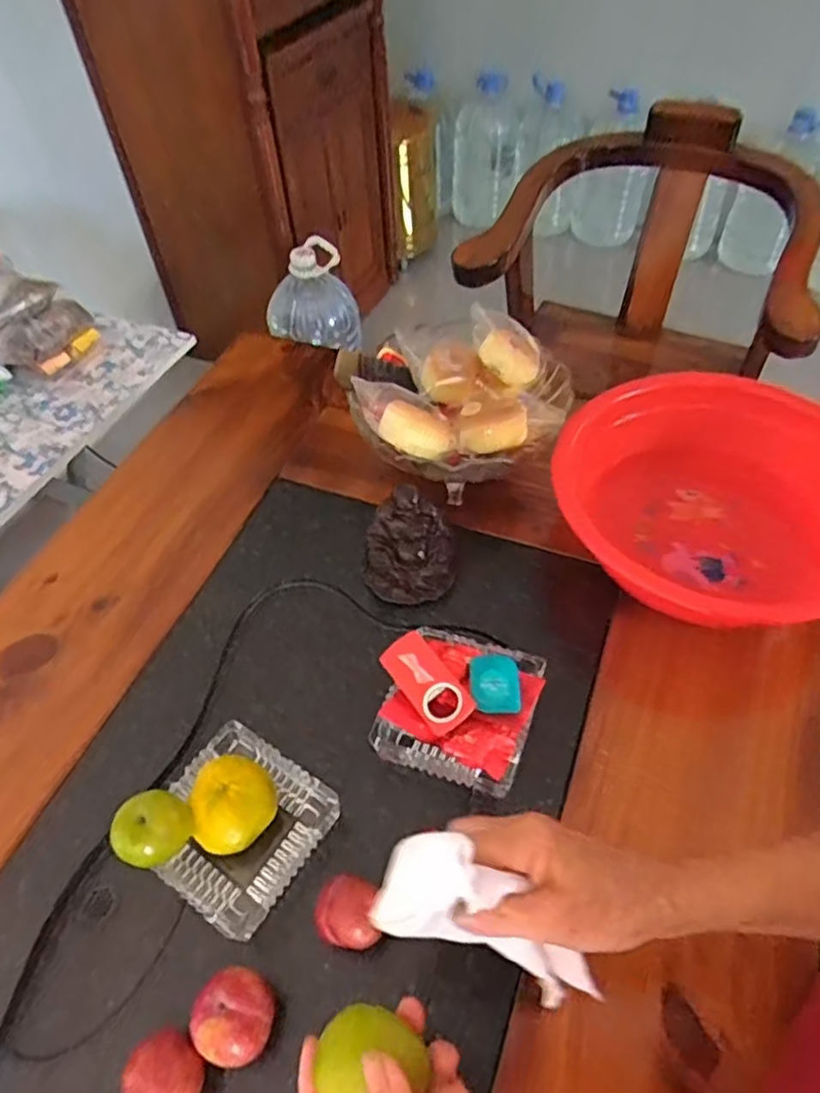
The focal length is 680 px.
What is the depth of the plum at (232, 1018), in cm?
45.1
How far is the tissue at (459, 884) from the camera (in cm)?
34.2
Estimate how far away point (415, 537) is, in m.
0.608
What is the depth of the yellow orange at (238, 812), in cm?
52.7
